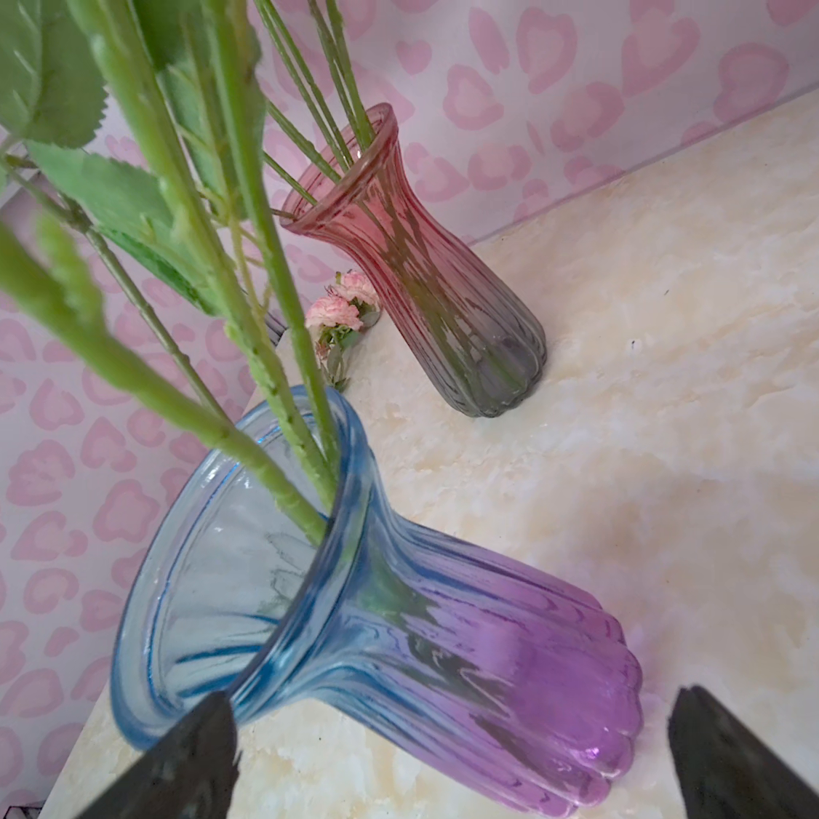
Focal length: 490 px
**Question:** How far to the side of the end effector does the vase @ <477, 659> lie? Answer in a sentence.
**Answer:** The TCP must translate sideways to align with the vase @ <477, 659>, by 1.1 cm to the right.

**Question:** Along the gripper's forward direction, how far do the fingertips have left to the vase @ <477, 659>? Answer in a sentence.
**Answer:** Only counting the approach direction, the vase @ <477, 659> is forward of the fingertip plane by 5.9 cm.

